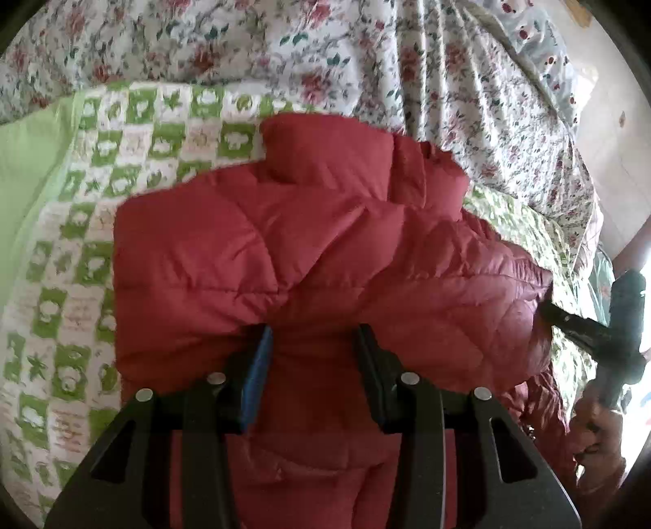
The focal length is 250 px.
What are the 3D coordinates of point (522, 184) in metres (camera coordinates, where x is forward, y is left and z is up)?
(0.432, -0.511, 0.200)

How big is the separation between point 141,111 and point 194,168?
0.11m

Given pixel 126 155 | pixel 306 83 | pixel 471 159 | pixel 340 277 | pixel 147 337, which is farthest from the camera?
pixel 471 159

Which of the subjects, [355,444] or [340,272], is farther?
[340,272]

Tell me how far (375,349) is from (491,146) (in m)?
0.45

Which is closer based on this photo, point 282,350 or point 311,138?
point 282,350

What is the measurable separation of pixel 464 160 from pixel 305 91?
0.31 meters

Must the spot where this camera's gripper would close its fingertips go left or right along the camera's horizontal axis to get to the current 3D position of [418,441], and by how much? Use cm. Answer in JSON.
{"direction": "right", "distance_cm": 2.8}

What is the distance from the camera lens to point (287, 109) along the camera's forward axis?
24.5 cm

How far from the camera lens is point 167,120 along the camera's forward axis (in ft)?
0.69

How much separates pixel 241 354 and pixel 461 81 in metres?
0.41

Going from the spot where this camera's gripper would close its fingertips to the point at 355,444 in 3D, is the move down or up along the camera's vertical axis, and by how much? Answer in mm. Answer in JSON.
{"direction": "down", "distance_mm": 41}

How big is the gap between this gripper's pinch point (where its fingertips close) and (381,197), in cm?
16.7

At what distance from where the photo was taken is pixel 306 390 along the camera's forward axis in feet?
0.33

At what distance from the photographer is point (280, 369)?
4.29 inches

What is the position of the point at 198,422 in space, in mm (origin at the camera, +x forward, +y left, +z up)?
(55, 32, -44)

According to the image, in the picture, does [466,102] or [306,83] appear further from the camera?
[466,102]

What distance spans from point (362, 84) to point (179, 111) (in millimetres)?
218

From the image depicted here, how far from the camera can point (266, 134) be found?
8.50 inches

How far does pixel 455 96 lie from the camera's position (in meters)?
0.27

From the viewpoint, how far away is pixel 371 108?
0.28m

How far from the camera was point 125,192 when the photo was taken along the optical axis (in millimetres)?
196

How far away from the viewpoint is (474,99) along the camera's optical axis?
0.26 m

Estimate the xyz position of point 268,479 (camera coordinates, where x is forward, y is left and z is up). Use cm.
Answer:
(8.0, 2.0, -9.4)

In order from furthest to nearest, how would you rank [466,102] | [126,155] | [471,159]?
1. [471,159]
2. [466,102]
3. [126,155]

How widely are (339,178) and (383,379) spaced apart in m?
0.18

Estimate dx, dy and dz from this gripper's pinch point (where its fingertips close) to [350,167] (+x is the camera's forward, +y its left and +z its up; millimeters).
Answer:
(92, -35, 128)
